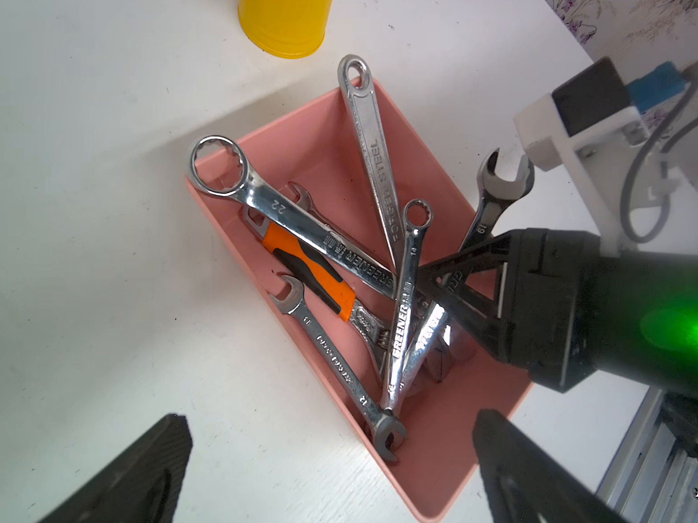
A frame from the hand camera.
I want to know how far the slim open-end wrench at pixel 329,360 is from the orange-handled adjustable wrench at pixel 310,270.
approximately 69 mm
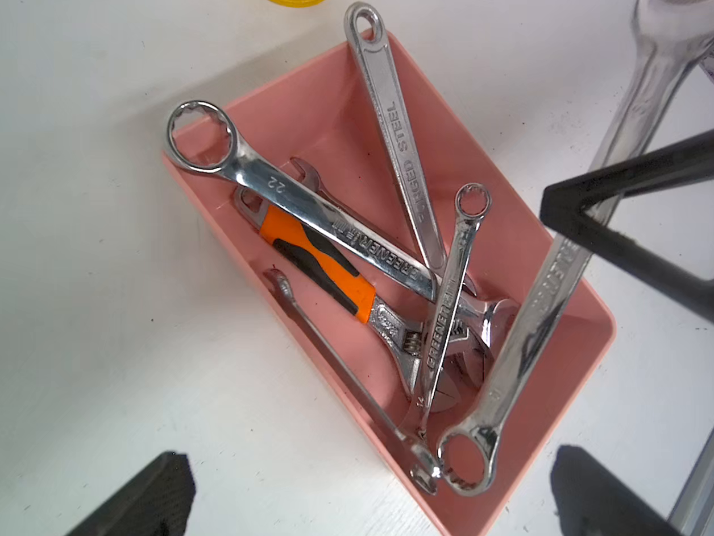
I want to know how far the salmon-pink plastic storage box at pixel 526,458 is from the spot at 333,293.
approximately 145 mm
